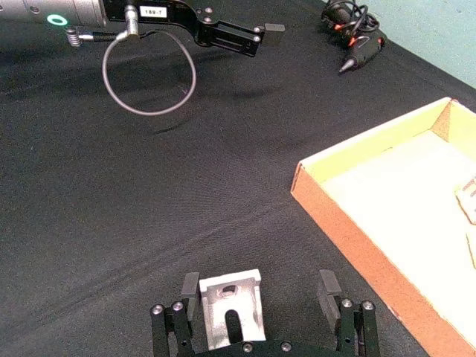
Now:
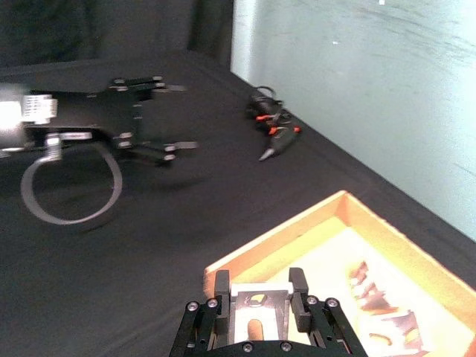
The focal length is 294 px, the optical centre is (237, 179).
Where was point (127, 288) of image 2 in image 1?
[207, 186]
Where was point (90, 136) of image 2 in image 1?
[166, 14]
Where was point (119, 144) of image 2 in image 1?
[203, 19]
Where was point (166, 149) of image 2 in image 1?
[253, 29]
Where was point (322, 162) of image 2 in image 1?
[410, 78]
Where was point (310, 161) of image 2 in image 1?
[396, 76]
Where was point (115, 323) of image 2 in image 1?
[198, 216]
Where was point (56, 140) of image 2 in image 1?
[134, 13]
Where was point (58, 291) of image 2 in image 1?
[138, 183]
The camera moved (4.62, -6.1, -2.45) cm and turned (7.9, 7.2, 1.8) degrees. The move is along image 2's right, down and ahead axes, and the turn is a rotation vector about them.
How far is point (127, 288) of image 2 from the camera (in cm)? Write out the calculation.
In image 1: (207, 186)
Lens distortion: small
Corrected for the turn = (207, 186) rotated by (-7.9, -7.2, -1.8) degrees = (169, 229)
Parallax in y = 229 - 288 = -59 px
Pixels from centre = 229 - 179 = 50 px
Depth = (focal length × move down - pixels from centre × move ahead) / parallax = (294 × (-6.1) - 50 × (-2.45)) / (-59) = (-1793.4 - (-122.5)) / (-59) = -1670.9 / (-59) = 28.3 cm
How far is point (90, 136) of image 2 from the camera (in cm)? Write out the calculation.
In image 1: (166, 14)
Lens distortion: small
Corrected for the turn = (166, 14) rotated by (-7.9, -7.2, -1.8) degrees = (127, 61)
Parallax in y = 61 - 136 = -75 px
Pixels from centre = 61 - 179 = -118 px
Depth = (focal length × move down - pixels from centre × move ahead) / parallax = (294 × (-6.1) - (-118) × (-2.45)) / (-75) = (-1793.4 - 289.1) / (-75) = -2082.5 / (-75) = 27.8 cm
